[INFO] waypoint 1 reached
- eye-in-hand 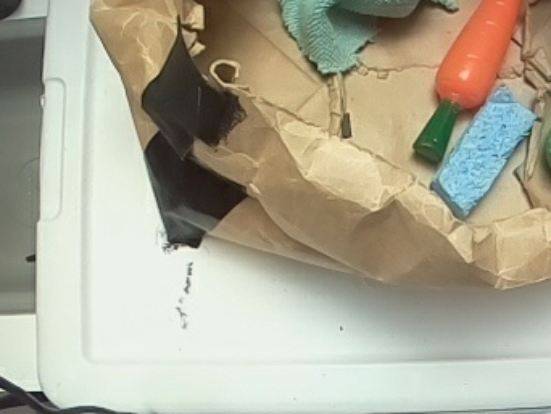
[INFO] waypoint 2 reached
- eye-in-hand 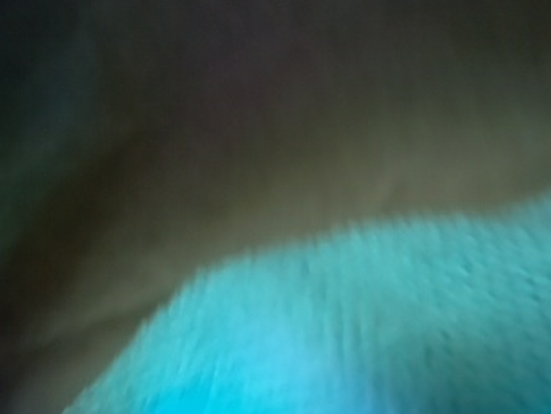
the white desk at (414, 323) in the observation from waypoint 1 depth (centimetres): 27.5
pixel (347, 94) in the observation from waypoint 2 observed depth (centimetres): 8.8
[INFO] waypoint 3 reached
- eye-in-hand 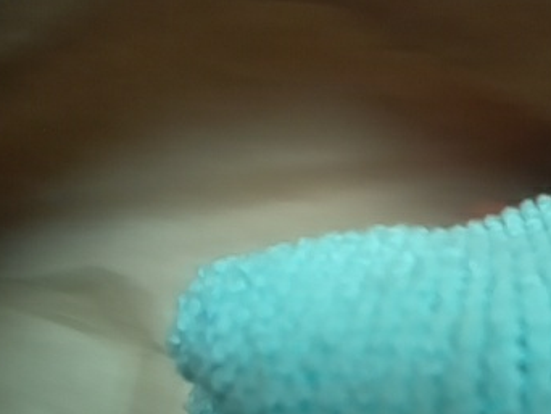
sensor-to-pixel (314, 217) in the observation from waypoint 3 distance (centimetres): 16.5
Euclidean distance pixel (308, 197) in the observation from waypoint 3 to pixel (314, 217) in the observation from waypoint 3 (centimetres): 0.7
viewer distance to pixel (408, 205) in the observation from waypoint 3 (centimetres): 16.7
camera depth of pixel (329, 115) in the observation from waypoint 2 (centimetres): 8.9
